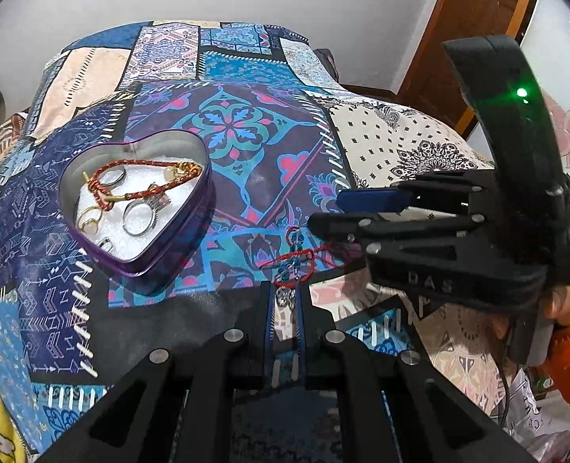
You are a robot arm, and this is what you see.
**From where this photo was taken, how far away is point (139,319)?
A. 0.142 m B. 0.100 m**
B

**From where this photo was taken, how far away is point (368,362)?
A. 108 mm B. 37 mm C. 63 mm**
C

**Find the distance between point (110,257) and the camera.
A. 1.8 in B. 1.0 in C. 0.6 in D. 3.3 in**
D

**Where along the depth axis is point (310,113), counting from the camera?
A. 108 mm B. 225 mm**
B

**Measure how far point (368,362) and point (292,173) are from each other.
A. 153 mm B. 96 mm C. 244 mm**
A

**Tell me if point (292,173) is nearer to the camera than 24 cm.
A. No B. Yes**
B

